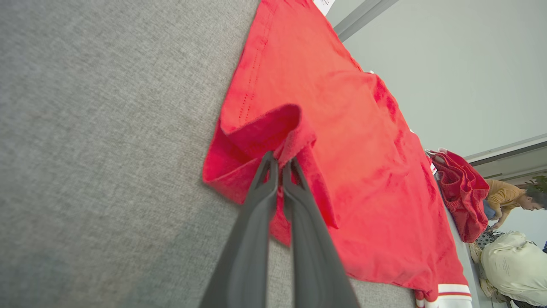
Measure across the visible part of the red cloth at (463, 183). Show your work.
Actual span ≈ 17.2 cm
Edges: (454, 153), (479, 235)
Span in the image = √((479 - 454)² + (235 - 153)²) = 86 px
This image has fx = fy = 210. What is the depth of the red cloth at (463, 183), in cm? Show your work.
Distance from the camera = focal length × actual span / span in the image = 210 × 17.2 / 86 = 42.0 cm
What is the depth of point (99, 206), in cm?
7.9
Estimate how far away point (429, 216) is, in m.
0.283
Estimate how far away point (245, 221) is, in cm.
6.5
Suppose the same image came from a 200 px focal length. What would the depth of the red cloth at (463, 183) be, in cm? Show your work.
Distance from the camera = focal length × actual span / span in the image = 200 × 17.2 / 86 = 40.0 cm
